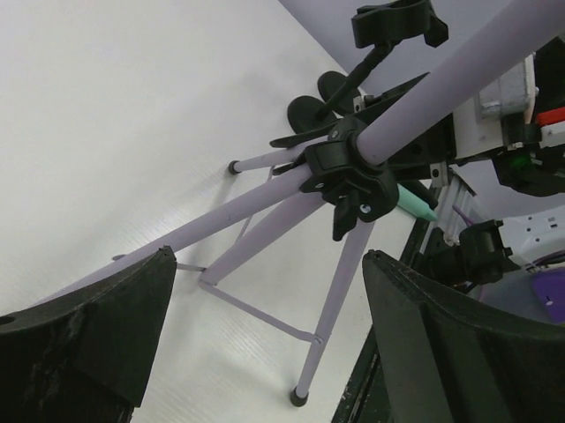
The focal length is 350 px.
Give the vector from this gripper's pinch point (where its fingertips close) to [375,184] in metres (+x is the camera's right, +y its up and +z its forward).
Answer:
(0.061, 0.037, 0.058)

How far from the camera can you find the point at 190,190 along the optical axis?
0.45 m

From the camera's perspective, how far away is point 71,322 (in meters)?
0.08

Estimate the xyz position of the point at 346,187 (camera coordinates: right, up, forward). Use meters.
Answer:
(0.037, 0.017, 0.208)

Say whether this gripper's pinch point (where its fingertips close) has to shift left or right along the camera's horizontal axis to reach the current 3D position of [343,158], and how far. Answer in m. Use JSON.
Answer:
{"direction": "right", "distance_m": 0.041}

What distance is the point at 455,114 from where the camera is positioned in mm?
232

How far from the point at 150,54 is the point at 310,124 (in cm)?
27.6

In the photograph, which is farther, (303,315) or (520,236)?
(520,236)

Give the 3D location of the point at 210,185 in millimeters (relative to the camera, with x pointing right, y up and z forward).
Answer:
(-100, 41, 468)

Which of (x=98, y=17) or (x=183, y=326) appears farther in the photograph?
(x=98, y=17)

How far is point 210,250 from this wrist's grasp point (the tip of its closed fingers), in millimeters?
294

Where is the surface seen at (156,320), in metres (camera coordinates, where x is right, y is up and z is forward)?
(-0.048, -0.039, 0.129)

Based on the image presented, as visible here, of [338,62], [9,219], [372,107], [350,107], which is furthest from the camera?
[338,62]

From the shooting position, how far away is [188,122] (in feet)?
1.62

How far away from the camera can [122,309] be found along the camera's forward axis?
0.10 metres

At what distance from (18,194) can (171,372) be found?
240 mm

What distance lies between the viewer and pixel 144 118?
18.04 inches

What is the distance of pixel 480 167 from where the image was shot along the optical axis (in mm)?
794

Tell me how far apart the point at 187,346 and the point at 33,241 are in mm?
187

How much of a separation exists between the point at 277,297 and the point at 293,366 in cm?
8.6

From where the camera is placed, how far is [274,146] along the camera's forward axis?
0.32 metres

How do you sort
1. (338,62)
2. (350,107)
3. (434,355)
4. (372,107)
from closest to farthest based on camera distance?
(434,355)
(372,107)
(350,107)
(338,62)

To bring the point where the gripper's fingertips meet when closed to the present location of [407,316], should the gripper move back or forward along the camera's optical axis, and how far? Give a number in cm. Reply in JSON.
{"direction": "back", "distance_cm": 5.0}

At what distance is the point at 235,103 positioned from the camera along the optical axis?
555 millimetres

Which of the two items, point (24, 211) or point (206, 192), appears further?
point (206, 192)

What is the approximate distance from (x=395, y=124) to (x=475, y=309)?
126 mm

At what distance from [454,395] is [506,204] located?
888 mm
